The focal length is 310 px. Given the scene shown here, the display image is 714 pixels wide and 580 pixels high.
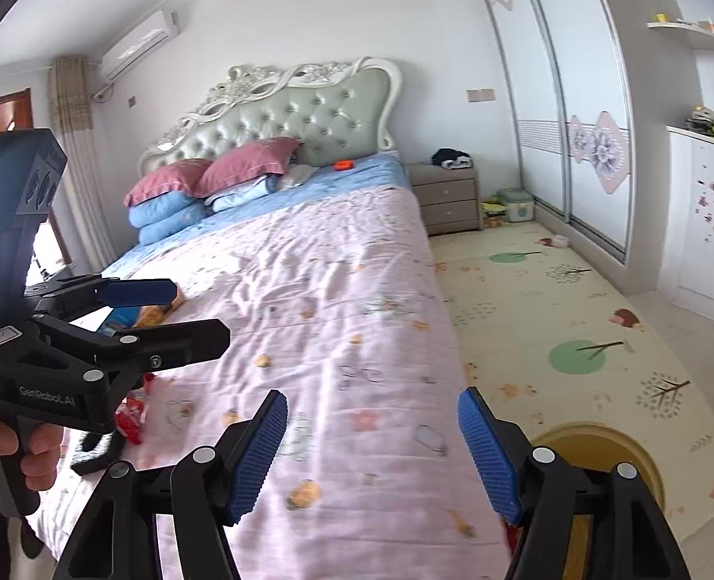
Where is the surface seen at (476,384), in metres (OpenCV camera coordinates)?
(0.347, 0.270, 0.834)

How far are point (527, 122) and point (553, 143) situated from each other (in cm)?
34.3

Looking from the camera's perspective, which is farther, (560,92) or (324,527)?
(560,92)

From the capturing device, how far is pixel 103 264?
1880 mm

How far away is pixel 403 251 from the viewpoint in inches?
18.79

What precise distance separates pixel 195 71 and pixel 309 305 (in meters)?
2.513

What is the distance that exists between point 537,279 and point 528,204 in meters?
0.849

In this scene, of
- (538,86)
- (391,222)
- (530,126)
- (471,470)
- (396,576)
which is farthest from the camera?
(530,126)

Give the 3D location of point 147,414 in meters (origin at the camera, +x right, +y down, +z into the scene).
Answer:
(-0.212, 0.119, 0.244)

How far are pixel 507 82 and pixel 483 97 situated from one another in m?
0.227

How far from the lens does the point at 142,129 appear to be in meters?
1.951

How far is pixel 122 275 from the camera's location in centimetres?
119.8

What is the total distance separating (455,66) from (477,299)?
1.640 meters

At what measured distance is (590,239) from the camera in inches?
48.44

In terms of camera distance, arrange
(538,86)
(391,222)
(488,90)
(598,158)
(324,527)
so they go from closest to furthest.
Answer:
(324,527) → (391,222) → (598,158) → (538,86) → (488,90)

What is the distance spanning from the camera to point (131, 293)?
0.171m

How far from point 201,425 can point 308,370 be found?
0.108 meters

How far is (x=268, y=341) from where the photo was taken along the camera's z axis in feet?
1.056

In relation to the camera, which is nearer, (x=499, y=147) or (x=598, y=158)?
(x=598, y=158)

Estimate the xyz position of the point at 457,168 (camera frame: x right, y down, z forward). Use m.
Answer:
(0.578, -0.718, 1.673)

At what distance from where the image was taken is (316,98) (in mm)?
1781

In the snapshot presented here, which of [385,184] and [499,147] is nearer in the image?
[385,184]

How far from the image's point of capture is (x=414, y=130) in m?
1.915
